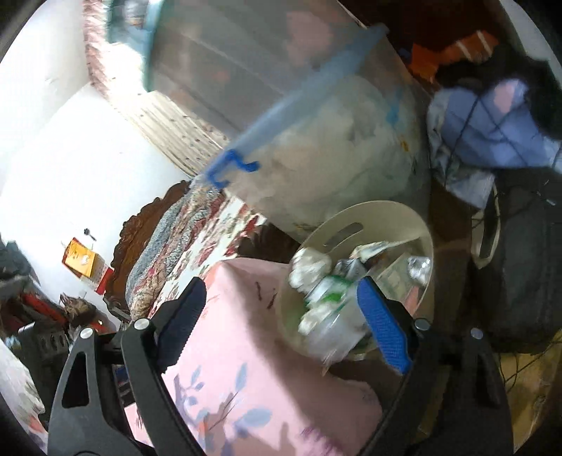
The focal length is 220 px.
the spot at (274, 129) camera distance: 251 mm.
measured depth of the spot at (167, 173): 2363 mm.
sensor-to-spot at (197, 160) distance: 1995 mm.
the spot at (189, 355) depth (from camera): 355 mm.
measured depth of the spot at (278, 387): 177 mm.
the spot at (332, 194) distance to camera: 345 mm.
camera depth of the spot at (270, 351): 231 mm.
